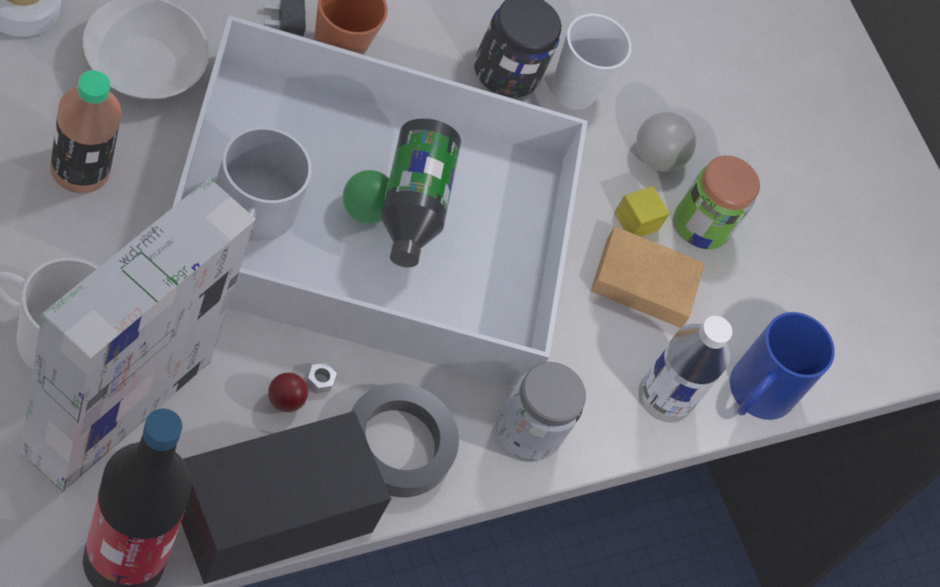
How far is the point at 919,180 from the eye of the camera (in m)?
2.33

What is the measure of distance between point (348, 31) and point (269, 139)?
0.15m

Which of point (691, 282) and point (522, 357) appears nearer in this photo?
point (522, 357)

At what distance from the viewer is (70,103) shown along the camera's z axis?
193.6 centimetres

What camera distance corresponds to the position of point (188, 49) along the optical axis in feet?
7.00

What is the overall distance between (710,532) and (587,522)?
0.19m

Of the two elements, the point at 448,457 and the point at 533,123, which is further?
the point at 533,123

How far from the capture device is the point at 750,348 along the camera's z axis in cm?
208.7

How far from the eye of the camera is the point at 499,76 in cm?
219.9

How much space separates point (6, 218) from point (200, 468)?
0.36 meters

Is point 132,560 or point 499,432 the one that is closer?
point 132,560

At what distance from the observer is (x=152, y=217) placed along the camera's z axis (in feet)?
6.70

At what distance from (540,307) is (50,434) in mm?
549

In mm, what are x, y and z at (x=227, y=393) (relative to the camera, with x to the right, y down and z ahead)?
(-240, 99, 1967)

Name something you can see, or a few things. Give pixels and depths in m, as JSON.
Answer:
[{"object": "ball", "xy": [288, 392], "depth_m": 1.942}, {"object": "cup", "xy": [349, 23], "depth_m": 2.193}]

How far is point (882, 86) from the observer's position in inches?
93.94

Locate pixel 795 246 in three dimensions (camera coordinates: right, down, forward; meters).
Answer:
(0.366, -0.053, 2.236)

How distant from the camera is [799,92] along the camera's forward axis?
234.7cm
